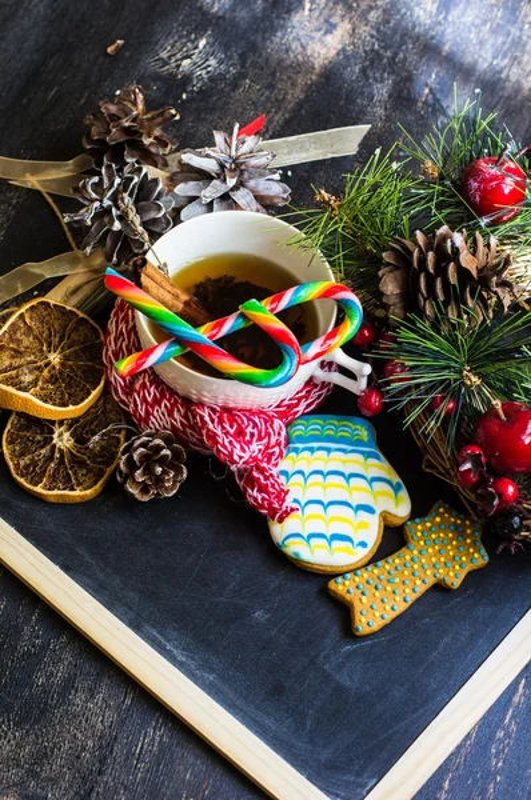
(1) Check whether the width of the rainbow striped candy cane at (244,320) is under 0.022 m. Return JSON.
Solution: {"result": false}
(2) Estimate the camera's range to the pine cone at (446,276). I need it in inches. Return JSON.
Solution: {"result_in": 23.9}
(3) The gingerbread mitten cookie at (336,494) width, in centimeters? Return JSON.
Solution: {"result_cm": 5.7}
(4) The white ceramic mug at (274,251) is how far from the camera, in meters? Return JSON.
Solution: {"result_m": 0.658}
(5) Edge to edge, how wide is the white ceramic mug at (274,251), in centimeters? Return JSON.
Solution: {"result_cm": 9.6}
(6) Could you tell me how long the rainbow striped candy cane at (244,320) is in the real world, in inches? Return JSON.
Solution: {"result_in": 4.3}
